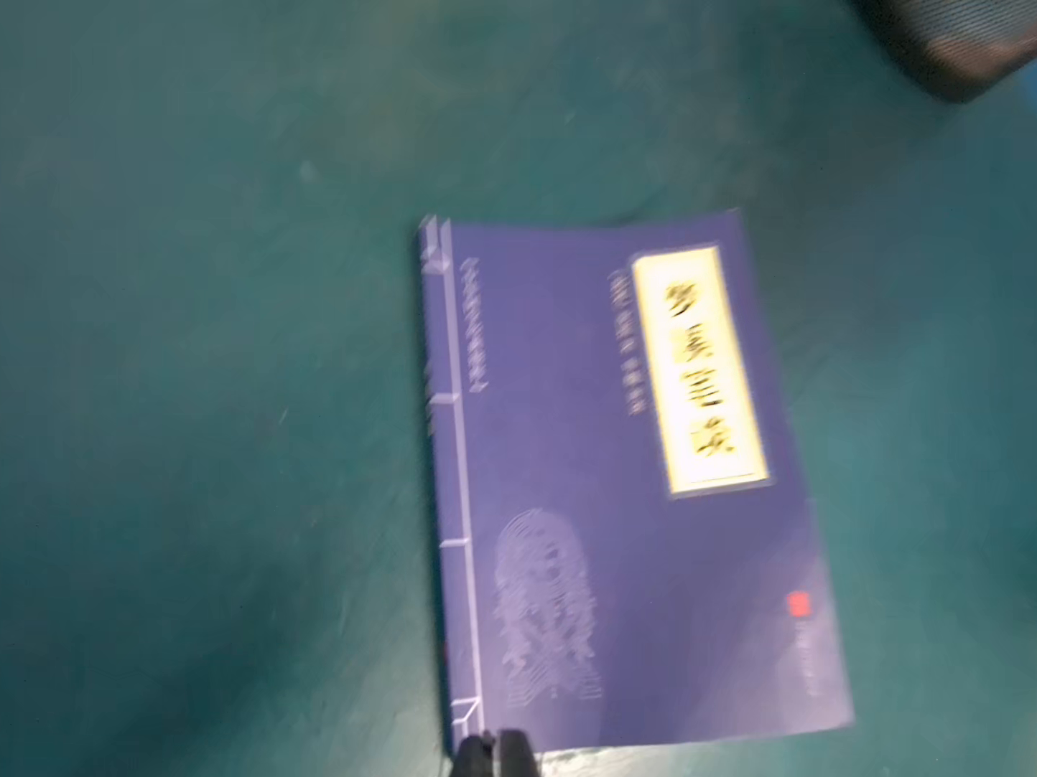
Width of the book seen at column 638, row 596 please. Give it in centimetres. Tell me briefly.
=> Just about 13.3cm.
